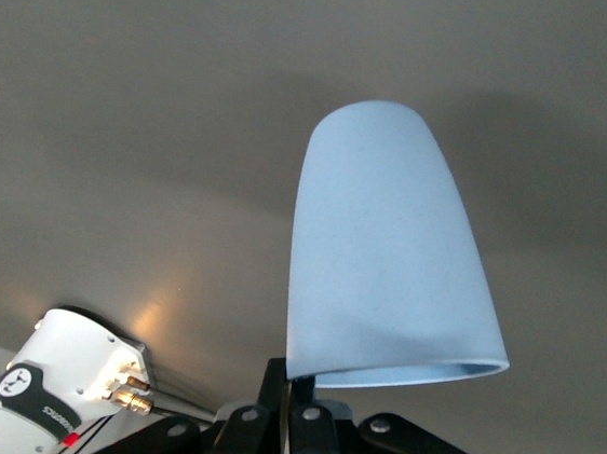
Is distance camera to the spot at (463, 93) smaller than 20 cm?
No.
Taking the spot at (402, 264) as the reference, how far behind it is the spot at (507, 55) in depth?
9.4 cm.
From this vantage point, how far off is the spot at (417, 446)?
9.9 cm.
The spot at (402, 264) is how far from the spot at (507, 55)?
16.1 cm.
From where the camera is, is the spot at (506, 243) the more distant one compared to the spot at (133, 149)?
No.
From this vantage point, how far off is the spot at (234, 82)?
28.8 cm.
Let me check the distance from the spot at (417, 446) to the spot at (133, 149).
33.4 cm.
